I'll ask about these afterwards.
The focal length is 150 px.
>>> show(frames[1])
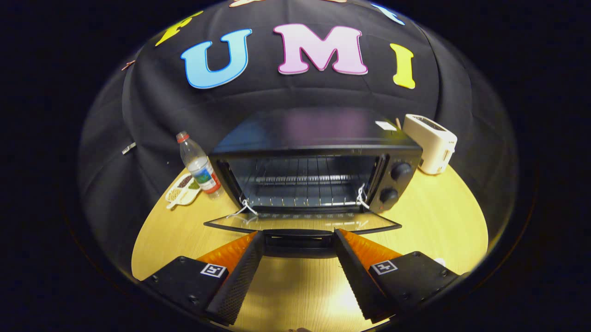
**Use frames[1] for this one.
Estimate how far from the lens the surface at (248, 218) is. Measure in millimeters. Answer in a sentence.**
I'd say 313 millimetres.

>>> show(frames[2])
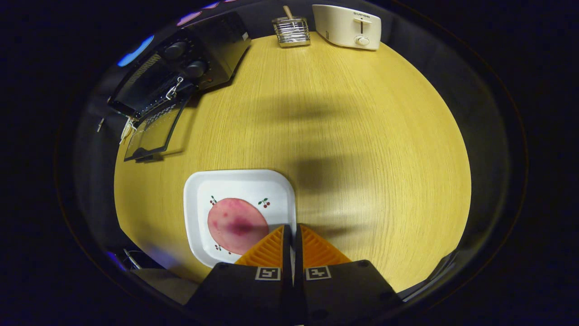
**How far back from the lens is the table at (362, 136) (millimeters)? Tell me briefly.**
Roughly 172 millimetres.

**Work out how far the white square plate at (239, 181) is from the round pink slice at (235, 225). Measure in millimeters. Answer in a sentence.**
It comes to 66 millimetres.

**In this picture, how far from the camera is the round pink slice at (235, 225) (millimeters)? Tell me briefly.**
Roughly 160 millimetres from the viewpoint.

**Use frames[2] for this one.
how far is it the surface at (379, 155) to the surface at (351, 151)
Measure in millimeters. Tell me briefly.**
41 millimetres or so.

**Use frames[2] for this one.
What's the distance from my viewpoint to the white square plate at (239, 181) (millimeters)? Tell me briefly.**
Close to 174 millimetres.

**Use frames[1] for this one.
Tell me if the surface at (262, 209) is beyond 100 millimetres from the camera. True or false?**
True.

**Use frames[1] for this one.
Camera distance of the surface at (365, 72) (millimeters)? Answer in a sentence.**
The depth is 455 millimetres.

